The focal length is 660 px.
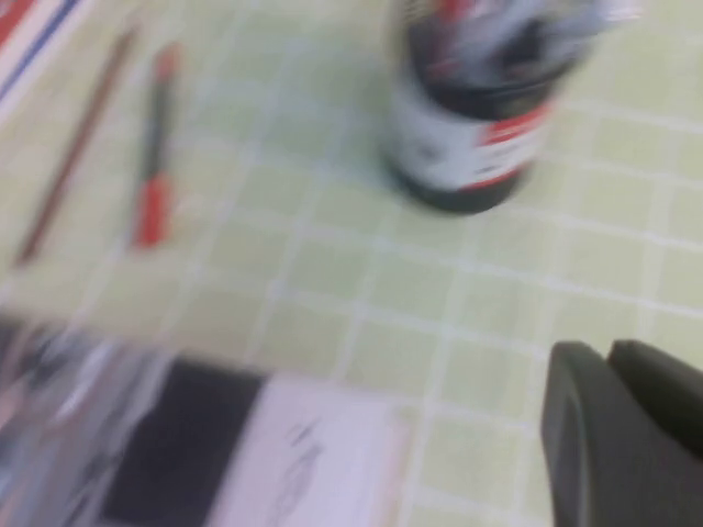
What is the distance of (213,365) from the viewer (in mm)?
330

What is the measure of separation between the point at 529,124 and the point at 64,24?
31.9 cm

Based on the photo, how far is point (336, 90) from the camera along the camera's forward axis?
1.379 ft

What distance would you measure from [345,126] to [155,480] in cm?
22.9

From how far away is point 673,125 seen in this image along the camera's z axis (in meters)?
0.396

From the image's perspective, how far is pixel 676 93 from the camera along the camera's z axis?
40.7 cm

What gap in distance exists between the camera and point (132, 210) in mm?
386

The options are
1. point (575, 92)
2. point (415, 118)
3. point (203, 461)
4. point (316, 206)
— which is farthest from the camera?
point (575, 92)

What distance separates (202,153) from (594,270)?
0.770 feet

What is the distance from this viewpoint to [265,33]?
1.463 ft

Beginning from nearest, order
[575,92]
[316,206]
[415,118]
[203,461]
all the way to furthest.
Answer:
[203,461] < [415,118] < [316,206] < [575,92]

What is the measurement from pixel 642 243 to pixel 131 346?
274 millimetres

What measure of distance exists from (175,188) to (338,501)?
8.09 inches

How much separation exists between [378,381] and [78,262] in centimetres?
18.0

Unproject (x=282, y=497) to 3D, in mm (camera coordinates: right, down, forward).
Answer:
(-26, 99, 290)

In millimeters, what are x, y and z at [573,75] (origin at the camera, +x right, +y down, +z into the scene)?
(144, -123, 418)

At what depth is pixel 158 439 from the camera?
308 millimetres

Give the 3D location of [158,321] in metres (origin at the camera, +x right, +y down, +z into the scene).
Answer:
(-0.097, 0.027, 0.351)

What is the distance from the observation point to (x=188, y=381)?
322 mm

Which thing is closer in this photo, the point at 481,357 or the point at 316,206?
the point at 481,357

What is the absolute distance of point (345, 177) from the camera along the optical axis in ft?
1.279

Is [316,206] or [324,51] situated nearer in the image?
[316,206]

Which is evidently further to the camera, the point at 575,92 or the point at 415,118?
the point at 575,92
